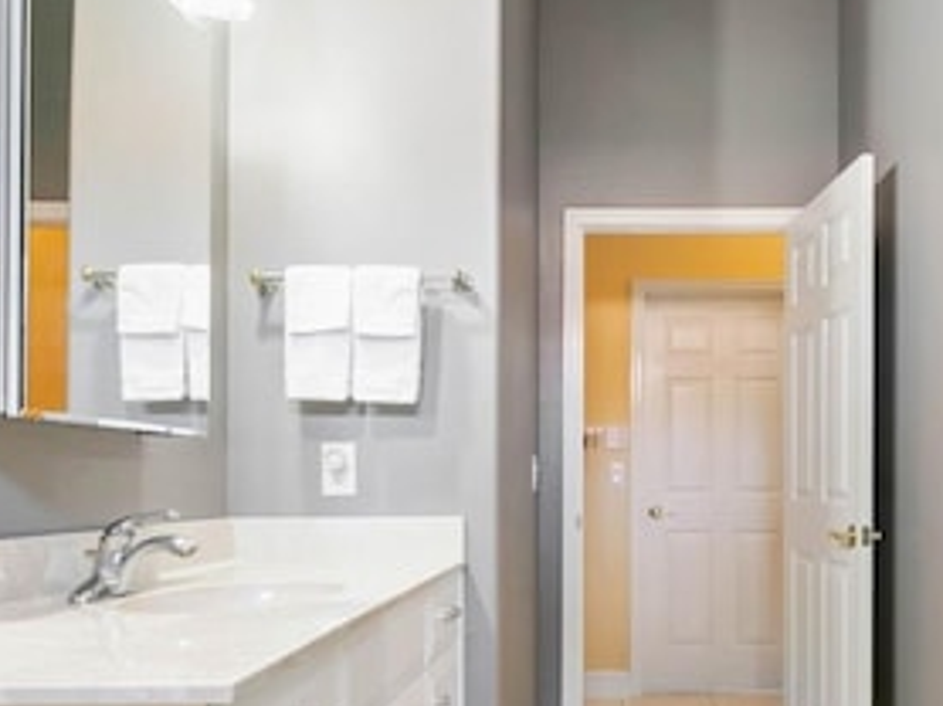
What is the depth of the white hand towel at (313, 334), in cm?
209.8
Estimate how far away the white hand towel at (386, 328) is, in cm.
209.0
